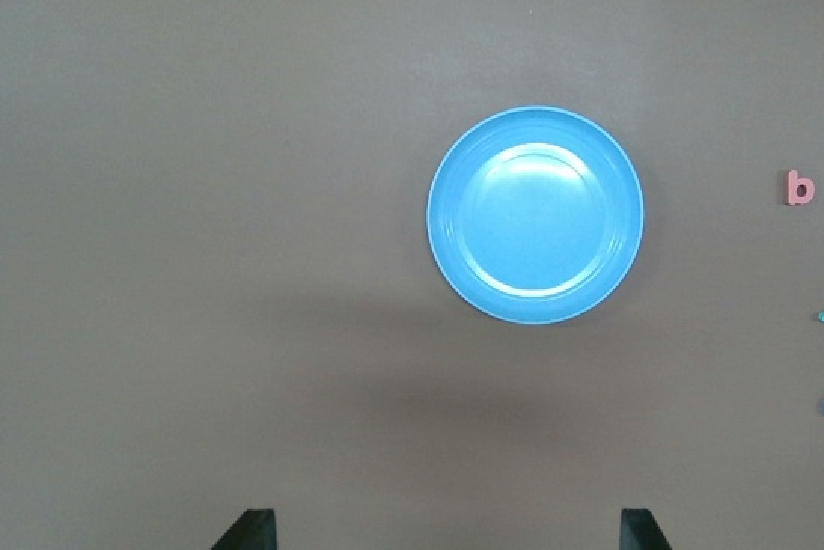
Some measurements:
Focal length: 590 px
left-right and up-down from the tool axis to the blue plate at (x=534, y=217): Right 5cm, then up 11cm
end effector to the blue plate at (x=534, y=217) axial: 40cm
